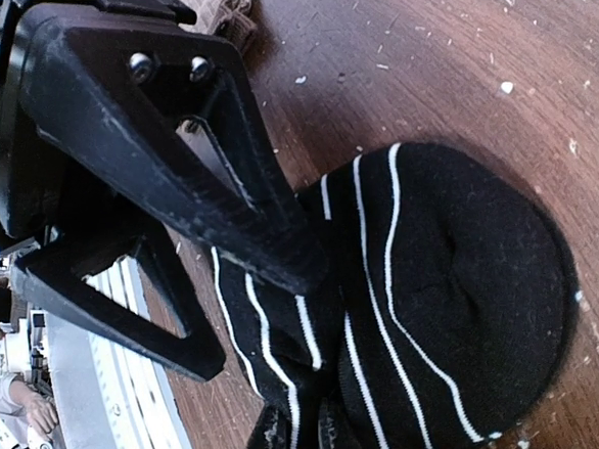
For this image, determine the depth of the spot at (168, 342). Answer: The depth is 10.3 centimetres.
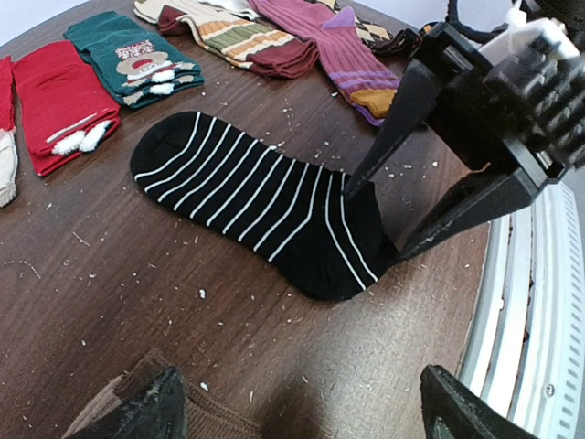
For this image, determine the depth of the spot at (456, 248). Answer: The depth is 21.0 centimetres.
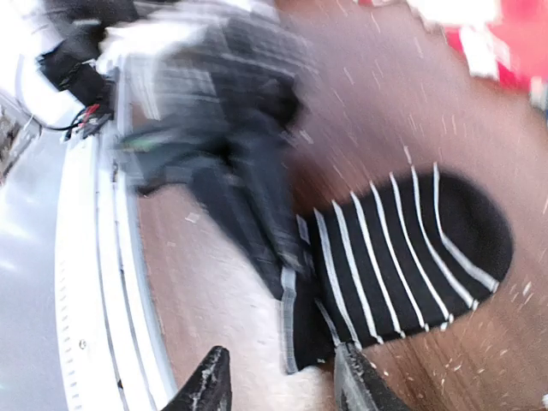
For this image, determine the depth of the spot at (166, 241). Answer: The depth is 21.3 centimetres.
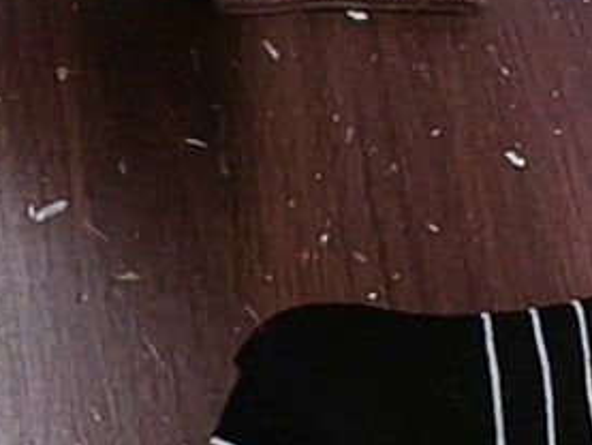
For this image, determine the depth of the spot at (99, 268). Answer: The depth is 13.6 centimetres.
